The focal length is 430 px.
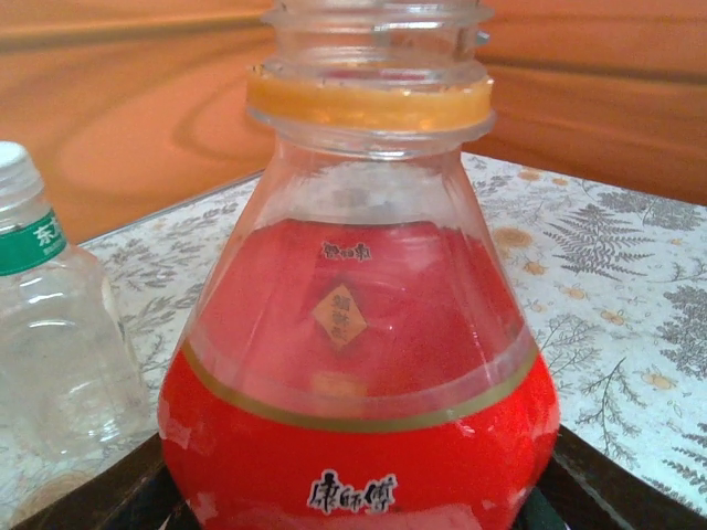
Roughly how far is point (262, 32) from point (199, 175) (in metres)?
0.206

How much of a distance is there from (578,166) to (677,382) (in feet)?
1.319

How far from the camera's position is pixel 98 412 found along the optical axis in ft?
0.778

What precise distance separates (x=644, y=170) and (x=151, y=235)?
23.64 inches

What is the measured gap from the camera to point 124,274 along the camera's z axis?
387 millimetres

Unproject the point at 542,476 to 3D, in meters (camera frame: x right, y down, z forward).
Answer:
(0.029, 0.033, 0.066)

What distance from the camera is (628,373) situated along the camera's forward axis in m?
0.281

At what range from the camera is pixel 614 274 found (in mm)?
375

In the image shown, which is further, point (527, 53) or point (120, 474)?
point (527, 53)

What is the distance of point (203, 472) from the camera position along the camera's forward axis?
0.059 meters

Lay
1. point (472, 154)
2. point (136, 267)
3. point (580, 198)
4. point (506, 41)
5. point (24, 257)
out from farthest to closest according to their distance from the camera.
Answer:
1. point (472, 154)
2. point (506, 41)
3. point (580, 198)
4. point (136, 267)
5. point (24, 257)

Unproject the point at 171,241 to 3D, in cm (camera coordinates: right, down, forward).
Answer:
(-18.5, -2.3, 43.6)

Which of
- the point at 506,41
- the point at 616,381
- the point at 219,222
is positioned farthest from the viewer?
the point at 506,41

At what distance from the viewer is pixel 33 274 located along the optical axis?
18.6 cm

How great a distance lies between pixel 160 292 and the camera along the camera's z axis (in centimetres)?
36.3

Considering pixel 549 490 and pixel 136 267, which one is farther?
pixel 136 267

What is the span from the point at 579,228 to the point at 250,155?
0.436 meters

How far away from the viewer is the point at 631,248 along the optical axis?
1.346 ft

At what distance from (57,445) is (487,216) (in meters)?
0.417

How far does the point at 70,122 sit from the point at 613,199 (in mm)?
603

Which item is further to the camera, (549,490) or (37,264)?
(37,264)

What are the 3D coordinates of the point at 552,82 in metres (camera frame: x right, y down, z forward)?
(0.268, -0.246, 0.578)

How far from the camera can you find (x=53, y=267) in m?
0.193
